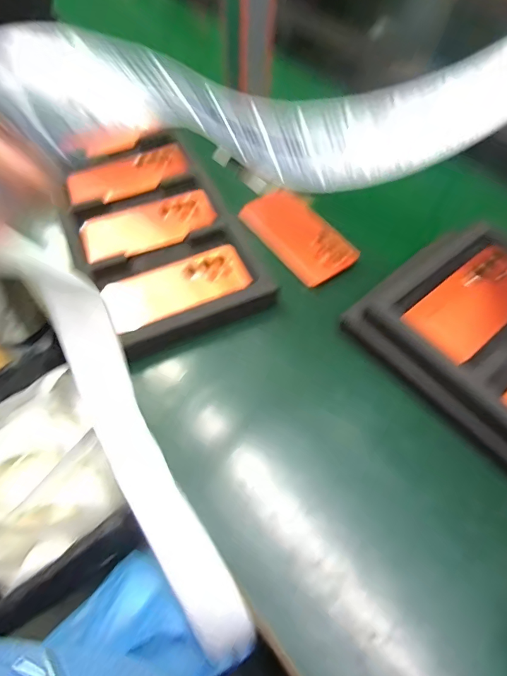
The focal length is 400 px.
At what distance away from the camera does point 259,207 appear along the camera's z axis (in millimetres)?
567

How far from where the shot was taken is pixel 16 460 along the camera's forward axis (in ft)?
1.943

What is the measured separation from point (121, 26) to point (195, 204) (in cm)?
162.6

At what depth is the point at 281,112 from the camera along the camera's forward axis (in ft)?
0.858

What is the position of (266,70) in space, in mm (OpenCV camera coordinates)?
(17, -351, 518)

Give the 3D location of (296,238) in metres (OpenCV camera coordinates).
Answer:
(0.059, -0.137, 0.544)

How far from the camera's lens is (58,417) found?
24.42 inches

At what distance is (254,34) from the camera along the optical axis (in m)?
0.475

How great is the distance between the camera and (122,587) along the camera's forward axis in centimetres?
43.7

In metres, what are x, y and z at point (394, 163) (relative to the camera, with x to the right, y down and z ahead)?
(0.101, -0.125, 0.283)

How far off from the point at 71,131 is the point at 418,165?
0.751ft

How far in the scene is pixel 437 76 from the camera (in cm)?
27.7

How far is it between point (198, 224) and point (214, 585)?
16.94 inches

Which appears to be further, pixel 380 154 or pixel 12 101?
pixel 380 154

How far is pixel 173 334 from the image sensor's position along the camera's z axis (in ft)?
1.502

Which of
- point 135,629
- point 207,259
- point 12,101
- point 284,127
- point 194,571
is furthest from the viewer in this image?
point 207,259

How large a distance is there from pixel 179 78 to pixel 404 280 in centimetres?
32.8

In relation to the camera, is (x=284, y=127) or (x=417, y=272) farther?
(x=417, y=272)

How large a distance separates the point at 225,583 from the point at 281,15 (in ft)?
4.369

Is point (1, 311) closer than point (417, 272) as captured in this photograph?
No

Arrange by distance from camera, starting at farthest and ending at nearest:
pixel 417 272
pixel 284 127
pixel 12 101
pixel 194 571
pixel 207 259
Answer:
pixel 207 259 > pixel 417 272 > pixel 194 571 > pixel 284 127 > pixel 12 101

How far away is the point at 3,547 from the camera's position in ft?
1.822

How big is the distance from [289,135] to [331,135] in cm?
3.3
